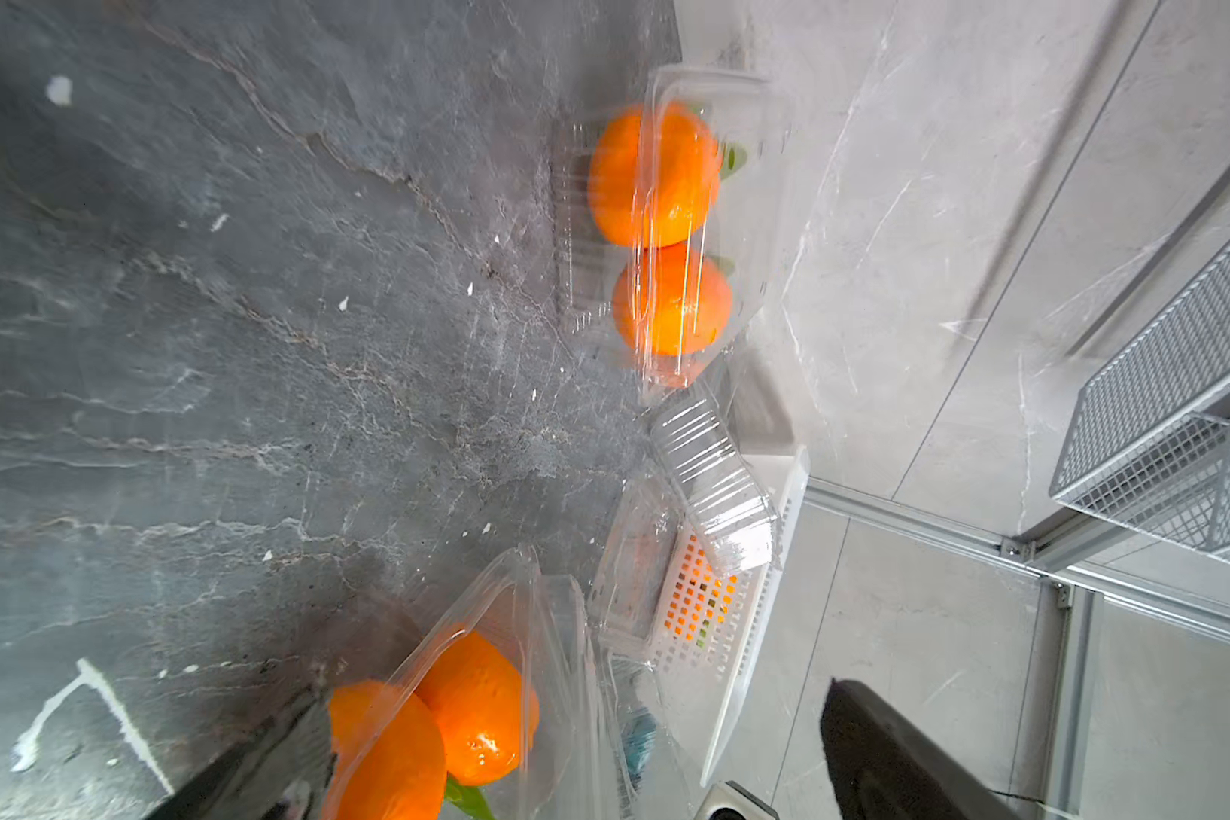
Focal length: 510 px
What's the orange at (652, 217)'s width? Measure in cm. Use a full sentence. The real-world width of the orange at (652, 217) is close to 6.0 cm.
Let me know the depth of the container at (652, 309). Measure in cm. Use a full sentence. The camera sees the container at (652, 309) at a depth of 24.6 cm.
